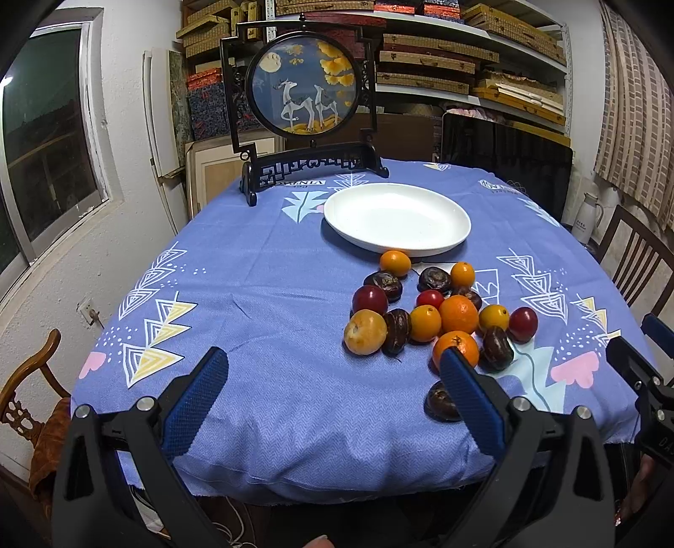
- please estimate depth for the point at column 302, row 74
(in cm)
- It's roughly 49.4 cm from the lens.
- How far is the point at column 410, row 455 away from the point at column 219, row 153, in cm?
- My estimate is 159.6 cm.
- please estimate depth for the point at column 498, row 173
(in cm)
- 119.9 cm or so.
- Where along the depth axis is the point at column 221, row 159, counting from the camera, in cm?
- The point at column 221, row 159 sits about 130.5 cm away.
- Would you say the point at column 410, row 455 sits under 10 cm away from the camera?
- Nope
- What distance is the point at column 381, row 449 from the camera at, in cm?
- About 15.5 cm.
